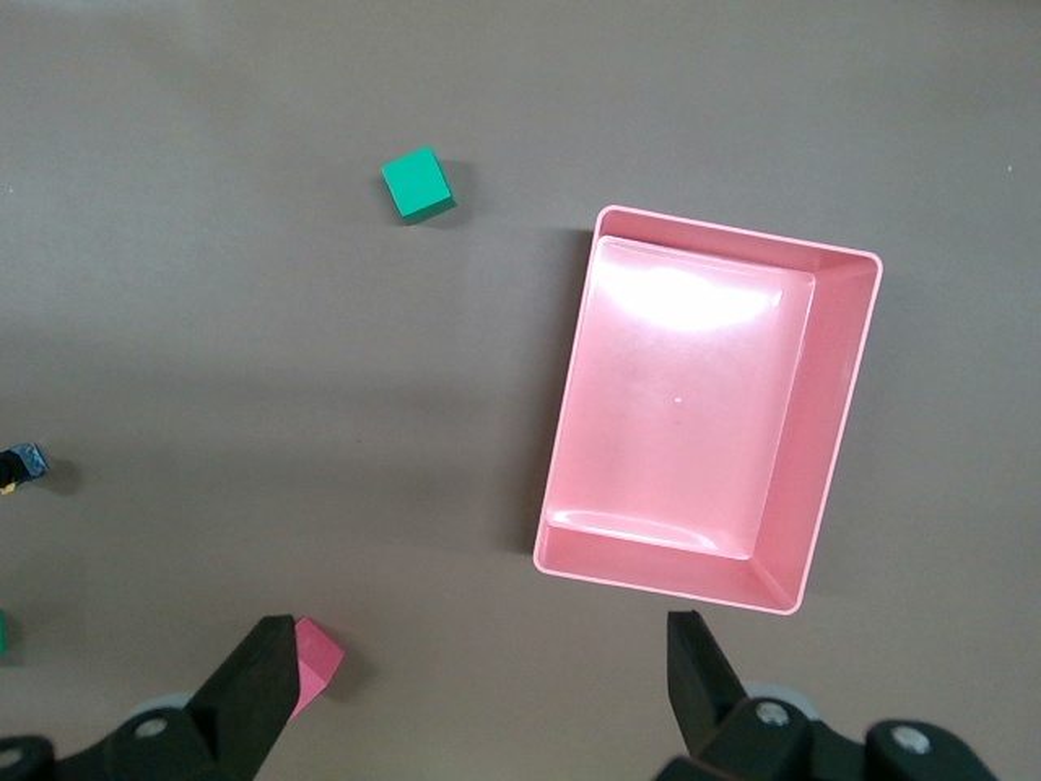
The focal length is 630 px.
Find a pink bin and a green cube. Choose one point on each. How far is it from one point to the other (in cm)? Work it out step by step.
Pink bin: at (721, 337), depth ≈ 62.3 cm
Green cube: at (417, 183), depth ≈ 56.2 cm
Gap across the image ≈ 32.0 cm
Depth gap = 62.3 - 56.2 = 6.1 cm
Straight-line distance = sqrt(gap across the image^2 + depth gap^2) = sqrt(32.0^2 + 6.1^2) = 32.6 cm
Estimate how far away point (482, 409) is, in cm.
64.2
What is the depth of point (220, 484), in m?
0.660
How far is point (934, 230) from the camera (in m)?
0.605
